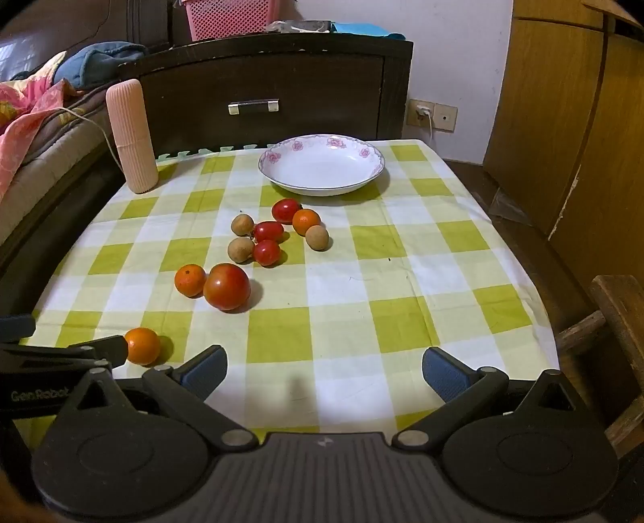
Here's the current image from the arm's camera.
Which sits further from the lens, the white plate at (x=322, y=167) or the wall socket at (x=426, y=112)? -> The wall socket.
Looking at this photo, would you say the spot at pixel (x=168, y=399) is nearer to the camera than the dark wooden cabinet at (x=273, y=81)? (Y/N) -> Y.
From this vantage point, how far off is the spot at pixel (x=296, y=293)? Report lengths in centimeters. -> 29.2 cm.
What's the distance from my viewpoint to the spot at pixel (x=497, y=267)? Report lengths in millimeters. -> 311 mm.
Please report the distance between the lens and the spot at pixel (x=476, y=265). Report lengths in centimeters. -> 31.5 cm.
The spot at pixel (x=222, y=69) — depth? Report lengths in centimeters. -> 41.2 cm.
